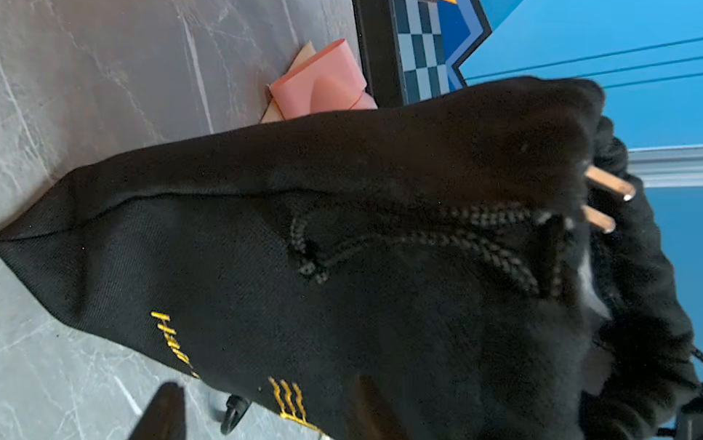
### Tell me if the point at (145, 233) is farther away than the point at (62, 43). Yes or no?
No.

### What distance separates the point at (220, 273) from the camera? Reply in plain English.
About 17.0cm.

### Depth-wise, which is further back, the point at (47, 137) or the point at (168, 127)? Reply in plain English.
That would be the point at (168, 127).

